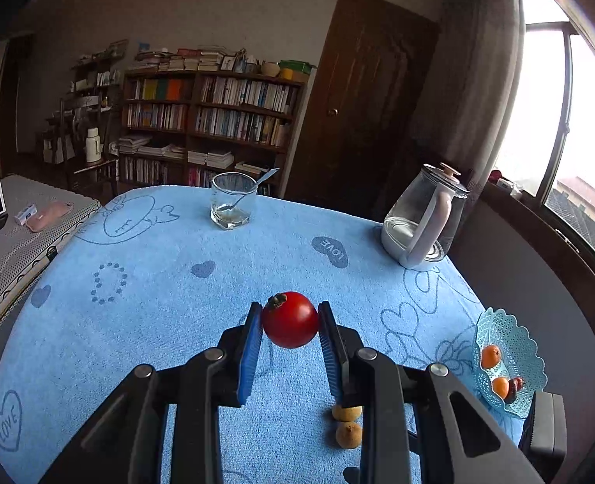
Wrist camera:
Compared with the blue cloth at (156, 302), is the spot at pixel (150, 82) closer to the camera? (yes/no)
no

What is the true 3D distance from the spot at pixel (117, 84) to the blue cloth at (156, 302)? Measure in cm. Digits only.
265.3

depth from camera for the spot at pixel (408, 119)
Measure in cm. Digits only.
156.9

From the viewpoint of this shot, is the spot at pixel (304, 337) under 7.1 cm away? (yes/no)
no

